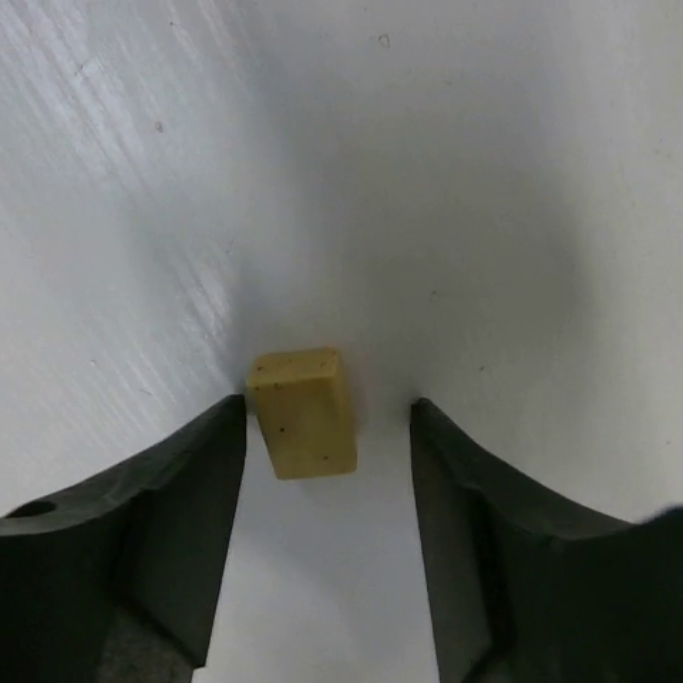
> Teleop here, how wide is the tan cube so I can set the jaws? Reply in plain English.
It measures about 2.2 cm.
